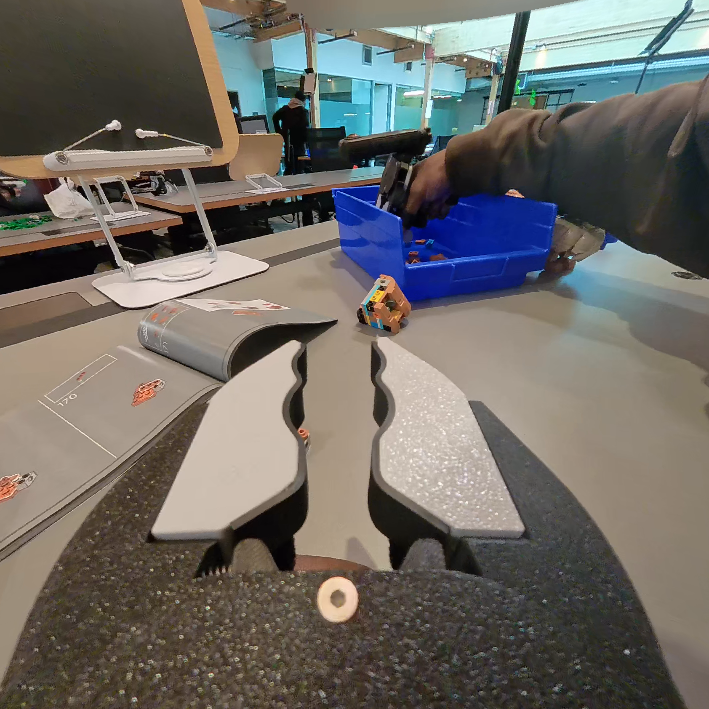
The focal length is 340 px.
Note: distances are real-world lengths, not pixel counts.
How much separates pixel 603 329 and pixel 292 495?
16.60 inches

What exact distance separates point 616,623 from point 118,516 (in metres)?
0.09

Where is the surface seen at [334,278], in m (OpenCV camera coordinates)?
(-0.030, -0.113, 0.514)

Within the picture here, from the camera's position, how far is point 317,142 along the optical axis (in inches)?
124.32

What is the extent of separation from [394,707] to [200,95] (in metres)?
0.69

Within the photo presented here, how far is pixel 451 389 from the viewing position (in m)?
0.10

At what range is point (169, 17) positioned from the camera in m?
0.48

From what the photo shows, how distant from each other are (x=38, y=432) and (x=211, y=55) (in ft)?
1.92

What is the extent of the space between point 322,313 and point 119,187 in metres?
2.39

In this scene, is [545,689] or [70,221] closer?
[545,689]

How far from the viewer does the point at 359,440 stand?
23.8 cm

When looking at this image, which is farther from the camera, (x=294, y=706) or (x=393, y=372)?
(x=393, y=372)

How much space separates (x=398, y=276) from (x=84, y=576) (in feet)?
1.30

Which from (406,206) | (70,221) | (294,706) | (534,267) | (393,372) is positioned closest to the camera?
(294,706)

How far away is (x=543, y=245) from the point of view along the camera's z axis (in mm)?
448

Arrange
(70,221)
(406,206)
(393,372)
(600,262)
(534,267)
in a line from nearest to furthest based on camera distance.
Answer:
(393,372)
(534,267)
(406,206)
(600,262)
(70,221)

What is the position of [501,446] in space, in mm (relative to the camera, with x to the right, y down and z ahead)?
(35, 22, 81)

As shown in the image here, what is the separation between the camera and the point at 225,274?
525 mm

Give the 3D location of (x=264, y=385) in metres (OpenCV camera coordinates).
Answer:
(-0.027, 0.009, 0.099)

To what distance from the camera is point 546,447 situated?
0.768ft

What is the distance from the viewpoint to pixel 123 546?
57 millimetres

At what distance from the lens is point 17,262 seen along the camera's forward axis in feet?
4.43
